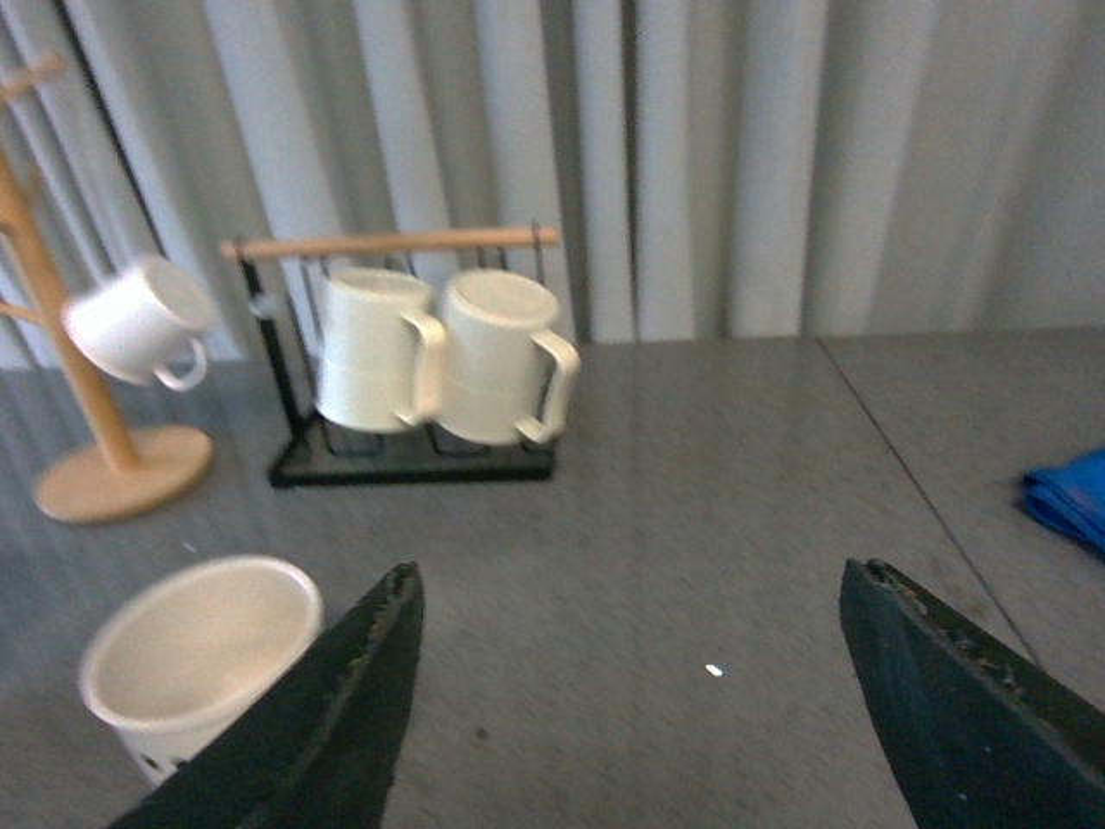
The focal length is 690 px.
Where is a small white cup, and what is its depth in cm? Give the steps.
Pixel: (144, 315)
Edge pixels: (116, 279), (183, 390)
Span in the image = √((183 - 116)² + (390 - 279)²) = 130 px
Physical span ≈ 9.2 cm
Depth = focal length · physical span / span in the image = 690 · 9.2 / 130 = 48.8 cm
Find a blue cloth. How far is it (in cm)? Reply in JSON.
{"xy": [1064, 496], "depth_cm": 43.6}
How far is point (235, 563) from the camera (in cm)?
33.6
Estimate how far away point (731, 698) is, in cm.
35.2
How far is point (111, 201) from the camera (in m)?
0.661
